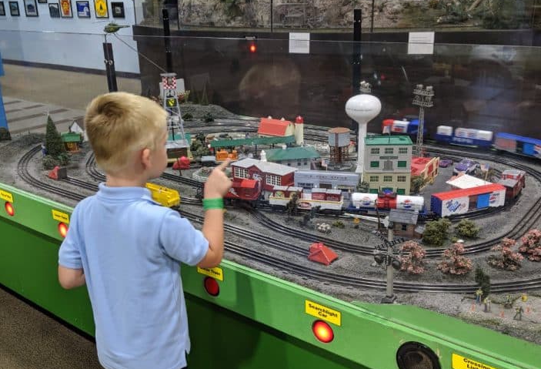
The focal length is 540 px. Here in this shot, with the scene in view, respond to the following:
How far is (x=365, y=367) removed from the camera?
159 centimetres

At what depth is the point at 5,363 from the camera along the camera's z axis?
106 inches

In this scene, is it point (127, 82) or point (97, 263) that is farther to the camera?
point (127, 82)

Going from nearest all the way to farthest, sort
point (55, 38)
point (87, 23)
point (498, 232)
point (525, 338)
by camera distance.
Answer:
1. point (525, 338)
2. point (498, 232)
3. point (55, 38)
4. point (87, 23)

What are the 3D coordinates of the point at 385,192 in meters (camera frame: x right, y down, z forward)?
(0.39, 0.03, 1.84)

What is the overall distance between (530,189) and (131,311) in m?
1.38

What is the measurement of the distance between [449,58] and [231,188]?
36.9 inches

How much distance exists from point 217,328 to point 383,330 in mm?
740

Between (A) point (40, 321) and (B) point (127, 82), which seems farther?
(A) point (40, 321)

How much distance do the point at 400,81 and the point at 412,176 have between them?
443mm

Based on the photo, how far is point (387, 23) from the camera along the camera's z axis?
4.18 metres

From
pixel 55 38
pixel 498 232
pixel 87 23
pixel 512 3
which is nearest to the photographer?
pixel 498 232

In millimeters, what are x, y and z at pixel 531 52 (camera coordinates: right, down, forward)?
(939, -474, 1946)

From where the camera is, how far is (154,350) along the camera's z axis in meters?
1.46

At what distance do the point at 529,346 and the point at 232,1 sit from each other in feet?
14.3

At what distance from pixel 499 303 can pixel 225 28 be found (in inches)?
151

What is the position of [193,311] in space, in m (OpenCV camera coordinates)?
(-0.29, 0.48, 2.05)

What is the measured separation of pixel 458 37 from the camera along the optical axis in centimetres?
404

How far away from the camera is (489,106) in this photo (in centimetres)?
209

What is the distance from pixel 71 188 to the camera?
2344mm

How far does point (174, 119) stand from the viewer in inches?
99.0

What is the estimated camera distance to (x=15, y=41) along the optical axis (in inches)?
110

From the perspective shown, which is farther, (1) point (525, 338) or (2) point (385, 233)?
(2) point (385, 233)
